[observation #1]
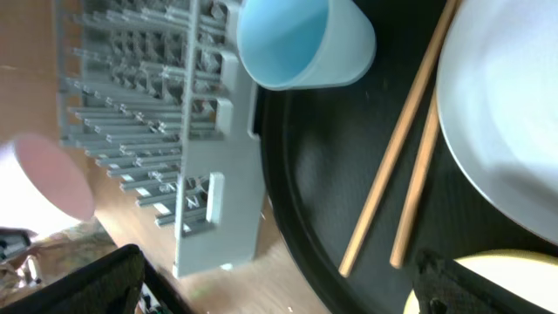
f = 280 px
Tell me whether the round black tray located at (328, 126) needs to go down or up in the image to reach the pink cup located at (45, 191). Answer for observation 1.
down
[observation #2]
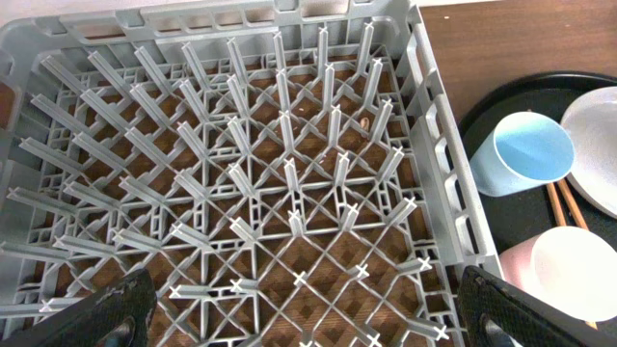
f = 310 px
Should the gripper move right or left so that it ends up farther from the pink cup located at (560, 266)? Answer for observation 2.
left
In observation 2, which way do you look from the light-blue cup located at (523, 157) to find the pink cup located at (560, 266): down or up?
down
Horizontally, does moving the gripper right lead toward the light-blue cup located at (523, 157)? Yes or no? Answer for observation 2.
Yes
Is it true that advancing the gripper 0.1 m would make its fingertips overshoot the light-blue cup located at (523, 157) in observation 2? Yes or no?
No
